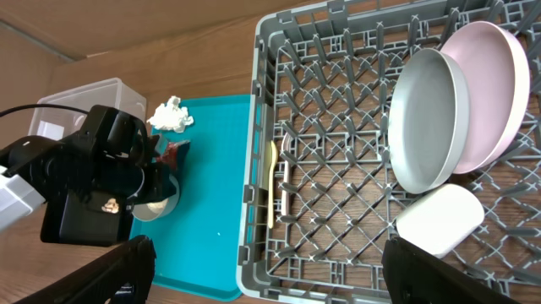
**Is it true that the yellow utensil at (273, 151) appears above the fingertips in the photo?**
Yes.

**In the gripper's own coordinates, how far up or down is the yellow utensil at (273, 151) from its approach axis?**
Down by 14.1 centimetres.

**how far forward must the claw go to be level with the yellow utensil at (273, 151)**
Around 38.9 centimetres.

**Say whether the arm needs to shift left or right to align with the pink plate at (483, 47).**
Right.

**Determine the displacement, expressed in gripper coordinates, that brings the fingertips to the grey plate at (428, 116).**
Right by 21.2 centimetres, down by 3.8 centimetres, forward by 27.8 centimetres.

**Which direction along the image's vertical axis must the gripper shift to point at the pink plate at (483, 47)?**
Up.

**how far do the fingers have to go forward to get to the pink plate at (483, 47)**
Around 27.1 centimetres.

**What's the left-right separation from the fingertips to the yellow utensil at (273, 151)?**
Right by 0.7 centimetres.

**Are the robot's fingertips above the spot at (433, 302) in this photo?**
Yes.

